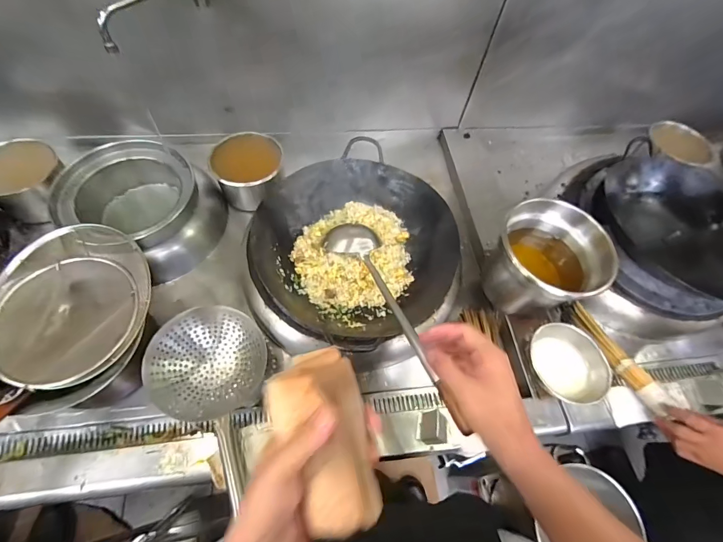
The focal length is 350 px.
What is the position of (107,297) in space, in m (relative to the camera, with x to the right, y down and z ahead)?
(-0.501, 0.053, 0.695)

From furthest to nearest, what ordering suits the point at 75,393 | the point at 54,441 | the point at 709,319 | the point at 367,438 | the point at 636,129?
the point at 636,129 → the point at 709,319 → the point at 54,441 → the point at 75,393 → the point at 367,438

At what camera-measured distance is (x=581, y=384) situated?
70.6 centimetres

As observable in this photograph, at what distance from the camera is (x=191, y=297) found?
86.4 cm

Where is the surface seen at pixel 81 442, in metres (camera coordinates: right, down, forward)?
(-0.558, 0.342, 0.700)

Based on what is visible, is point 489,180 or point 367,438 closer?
point 367,438

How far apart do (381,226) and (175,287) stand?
515 millimetres

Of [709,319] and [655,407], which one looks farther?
[709,319]

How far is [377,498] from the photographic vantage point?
30.8cm

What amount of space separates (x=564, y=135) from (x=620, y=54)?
24.7cm

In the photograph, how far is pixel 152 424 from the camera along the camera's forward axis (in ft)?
2.391

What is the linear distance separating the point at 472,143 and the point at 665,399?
812 millimetres

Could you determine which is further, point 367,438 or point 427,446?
point 427,446

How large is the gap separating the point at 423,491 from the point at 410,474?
0.070 metres

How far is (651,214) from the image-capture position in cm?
92.1

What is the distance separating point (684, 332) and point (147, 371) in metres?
1.241

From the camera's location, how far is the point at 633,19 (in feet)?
3.135

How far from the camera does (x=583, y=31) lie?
1.013m

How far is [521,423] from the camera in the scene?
1.091 feet

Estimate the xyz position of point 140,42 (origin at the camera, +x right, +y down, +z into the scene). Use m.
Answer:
(-0.578, -0.598, 0.921)

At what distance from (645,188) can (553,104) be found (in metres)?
0.417

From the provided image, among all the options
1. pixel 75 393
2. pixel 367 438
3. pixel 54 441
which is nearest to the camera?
pixel 367 438

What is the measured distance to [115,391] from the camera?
2.411 ft
